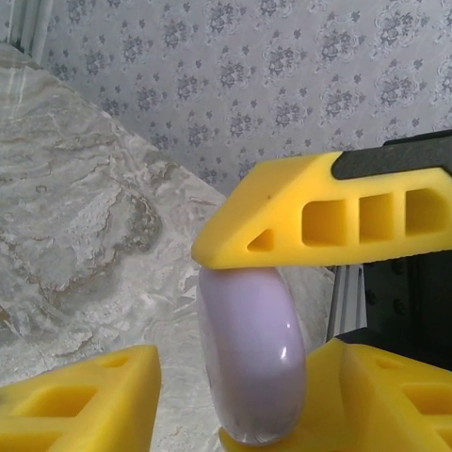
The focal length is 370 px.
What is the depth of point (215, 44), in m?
0.61
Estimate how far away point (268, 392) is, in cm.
7.7
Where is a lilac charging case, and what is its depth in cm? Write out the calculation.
Location: (251, 362)
Endpoints: (205, 361), (303, 344)
Apparent size = √((303 − 205)² + (361 − 344)²) = 99 px
Actual size ≈ 2.2 cm
Depth = focal length × actual size ÷ apparent size = 370 × 2.2 ÷ 99 = 8.2 cm
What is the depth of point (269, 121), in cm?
64.7
